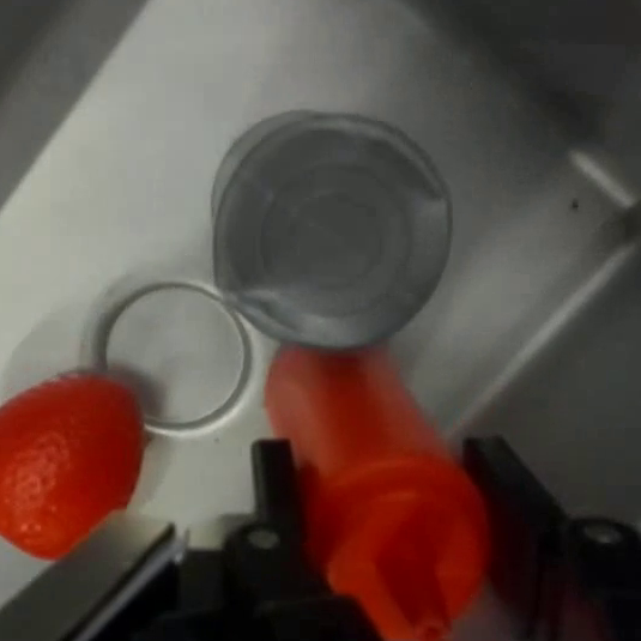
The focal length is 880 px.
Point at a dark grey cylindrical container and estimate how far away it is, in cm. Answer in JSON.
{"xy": [332, 236], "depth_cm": 15.0}
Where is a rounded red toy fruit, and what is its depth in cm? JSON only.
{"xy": [58, 465], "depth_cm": 20.4}
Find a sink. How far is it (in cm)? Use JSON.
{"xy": [112, 183], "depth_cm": 21.3}
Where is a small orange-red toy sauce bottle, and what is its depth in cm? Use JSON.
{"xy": [379, 482], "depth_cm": 14.4}
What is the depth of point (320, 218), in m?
0.150
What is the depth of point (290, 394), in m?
0.189
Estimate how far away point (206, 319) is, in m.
0.223
